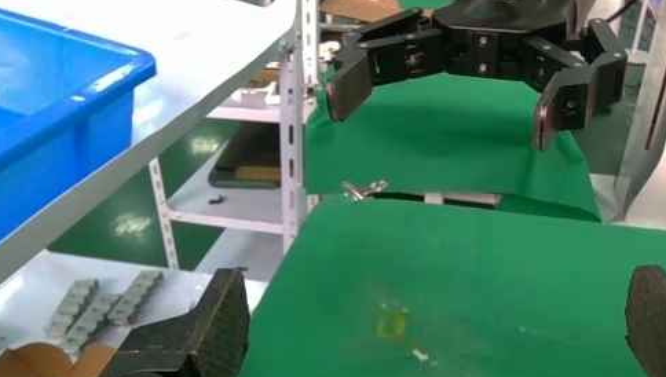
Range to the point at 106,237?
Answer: 85.8 inches.
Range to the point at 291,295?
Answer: 28.9 inches.
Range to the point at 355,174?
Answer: 57.8 inches.
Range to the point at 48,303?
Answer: 35.3 inches.
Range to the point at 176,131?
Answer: 19.7 inches.
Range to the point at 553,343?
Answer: 25.5 inches.
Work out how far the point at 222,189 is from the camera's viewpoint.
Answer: 71.9 inches.
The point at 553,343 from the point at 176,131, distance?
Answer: 18.1 inches.
